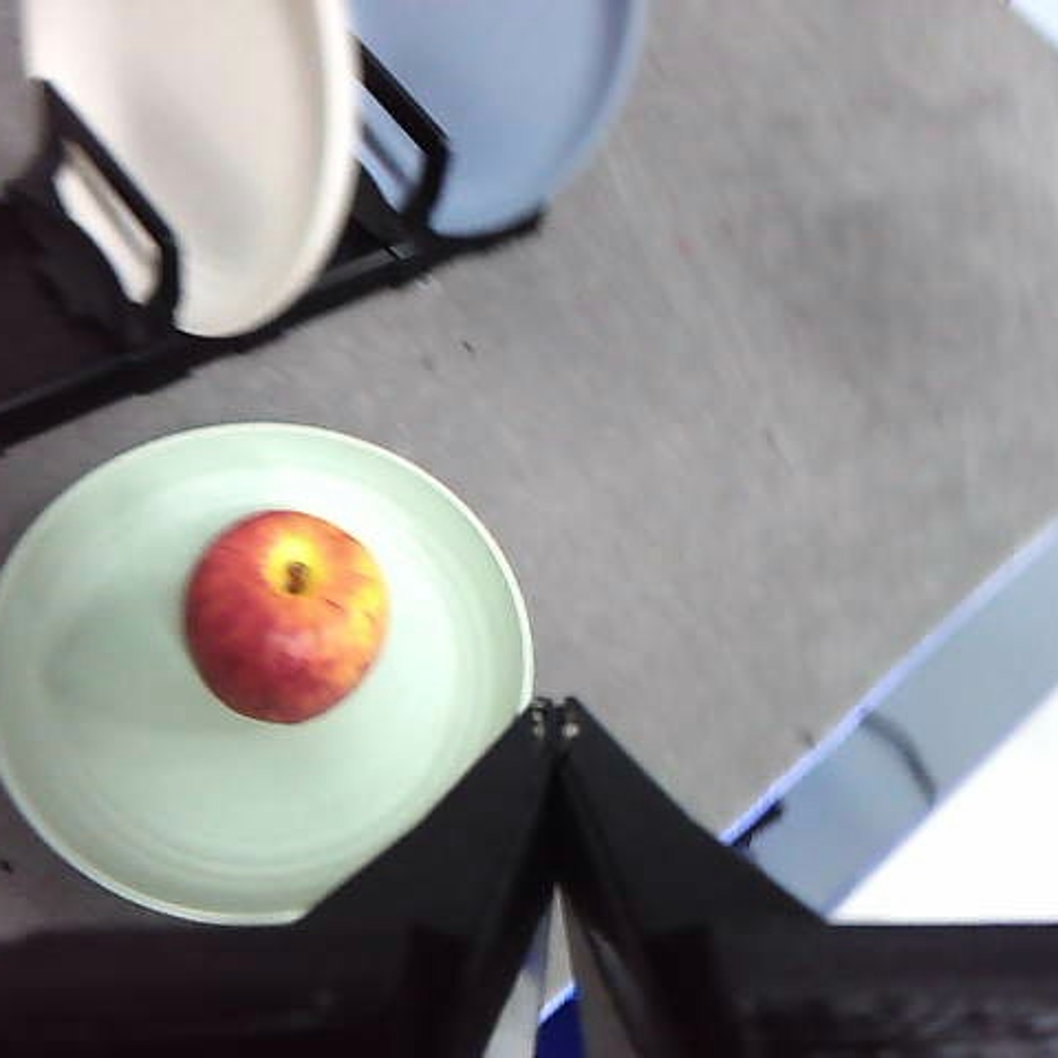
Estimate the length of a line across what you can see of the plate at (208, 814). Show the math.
Actual span ≈ 19.5 cm
Edge pixels: (52, 845), (424, 473)
Span in the image = √((424 - 52)² + (845 - 473)²) = 526 px
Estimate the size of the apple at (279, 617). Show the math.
Actual span ≈ 7.4 cm
Edge pixels: (209, 688), (358, 540)
Span in the image = √((358 - 209)² + (688 - 540)²) = 210 px
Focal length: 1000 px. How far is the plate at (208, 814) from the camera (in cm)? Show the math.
Depth = focal length × actual span / span in the image = 1000 × 19.5 / 526 = 37.1 cm
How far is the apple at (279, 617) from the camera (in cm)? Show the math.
Depth = focal length × actual span / span in the image = 1000 × 7.4 / 210 = 35.2 cm
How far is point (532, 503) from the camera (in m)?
0.473
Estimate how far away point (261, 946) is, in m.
0.056
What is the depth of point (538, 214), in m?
0.568
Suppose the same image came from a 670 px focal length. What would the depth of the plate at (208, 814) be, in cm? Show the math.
Depth = focal length × actual span / span in the image = 670 × 19.5 / 526 = 24.8 cm
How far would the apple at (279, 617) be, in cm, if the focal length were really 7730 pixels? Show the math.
Depth = focal length × actual span / span in the image = 7730 × 7.4 / 210 = 272.4 cm
